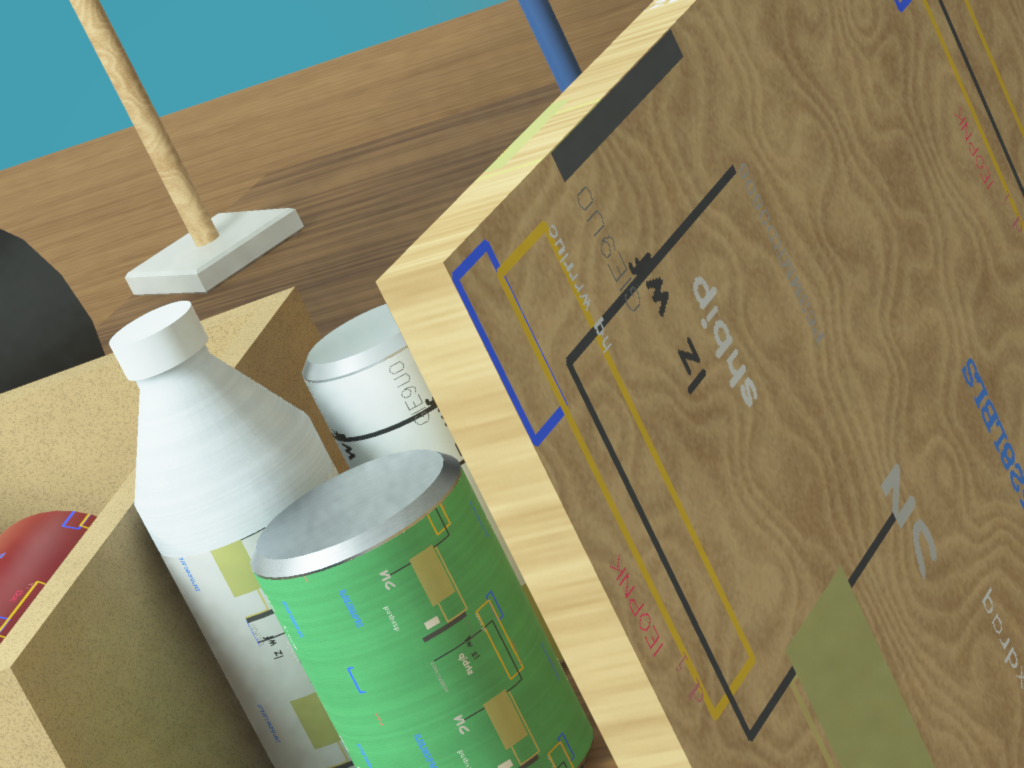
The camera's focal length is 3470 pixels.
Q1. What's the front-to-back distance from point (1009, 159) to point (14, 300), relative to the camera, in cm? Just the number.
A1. 43.9

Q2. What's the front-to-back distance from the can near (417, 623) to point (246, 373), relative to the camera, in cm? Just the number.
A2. 19.9

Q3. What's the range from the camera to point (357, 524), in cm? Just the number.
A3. 107.7

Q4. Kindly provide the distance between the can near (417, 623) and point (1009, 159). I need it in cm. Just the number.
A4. 23.3

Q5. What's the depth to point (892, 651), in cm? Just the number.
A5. 94.6

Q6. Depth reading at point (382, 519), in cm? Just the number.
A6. 107.1

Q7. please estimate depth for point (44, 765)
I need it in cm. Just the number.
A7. 108.1

